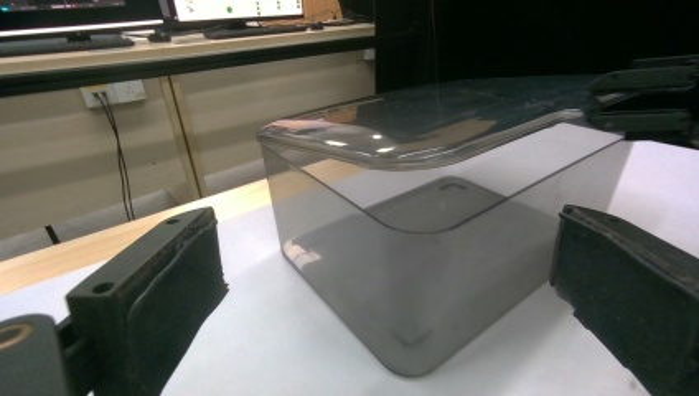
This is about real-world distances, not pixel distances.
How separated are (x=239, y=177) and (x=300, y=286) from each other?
5.696 feet

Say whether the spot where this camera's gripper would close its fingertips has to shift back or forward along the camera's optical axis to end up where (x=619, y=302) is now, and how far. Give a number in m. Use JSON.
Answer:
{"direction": "back", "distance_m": 0.039}

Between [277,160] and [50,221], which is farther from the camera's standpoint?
[50,221]

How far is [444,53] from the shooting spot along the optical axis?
1387 mm

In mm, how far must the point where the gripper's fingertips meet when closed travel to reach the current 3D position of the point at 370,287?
81

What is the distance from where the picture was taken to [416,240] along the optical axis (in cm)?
14.9

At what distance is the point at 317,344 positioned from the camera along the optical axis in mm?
218

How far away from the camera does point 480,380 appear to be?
0.636ft

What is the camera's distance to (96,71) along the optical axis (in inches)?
32.25

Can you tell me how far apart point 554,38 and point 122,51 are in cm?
134.3

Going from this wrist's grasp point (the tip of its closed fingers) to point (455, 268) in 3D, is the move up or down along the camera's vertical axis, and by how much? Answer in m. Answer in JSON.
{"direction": "down", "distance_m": 0.025}

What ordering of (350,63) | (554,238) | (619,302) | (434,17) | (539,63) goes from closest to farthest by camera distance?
(619,302), (554,238), (539,63), (434,17), (350,63)

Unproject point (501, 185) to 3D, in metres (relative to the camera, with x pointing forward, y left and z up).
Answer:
(0.370, -0.157, 0.013)

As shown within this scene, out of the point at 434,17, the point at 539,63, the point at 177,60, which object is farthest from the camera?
the point at 434,17

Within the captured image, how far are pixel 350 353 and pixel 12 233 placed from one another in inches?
55.07

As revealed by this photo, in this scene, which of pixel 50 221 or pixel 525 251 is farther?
pixel 50 221

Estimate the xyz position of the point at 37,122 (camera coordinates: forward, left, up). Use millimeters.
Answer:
(1051, 926, 223)

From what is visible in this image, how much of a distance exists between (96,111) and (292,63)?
2.432 feet

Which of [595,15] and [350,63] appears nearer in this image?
[595,15]

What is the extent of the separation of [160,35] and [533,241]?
1.606 metres

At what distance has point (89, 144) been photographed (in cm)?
114.6

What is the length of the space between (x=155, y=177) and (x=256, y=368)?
1.319m

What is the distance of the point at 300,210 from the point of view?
0.225 meters

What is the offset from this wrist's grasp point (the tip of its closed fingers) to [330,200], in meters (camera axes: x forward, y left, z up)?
(0.072, 0.020, 0.006)

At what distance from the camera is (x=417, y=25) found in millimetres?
1348

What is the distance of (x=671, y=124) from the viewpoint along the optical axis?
0.557ft

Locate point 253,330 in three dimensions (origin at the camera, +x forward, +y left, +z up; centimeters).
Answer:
(22.9, 6.2, -8.5)
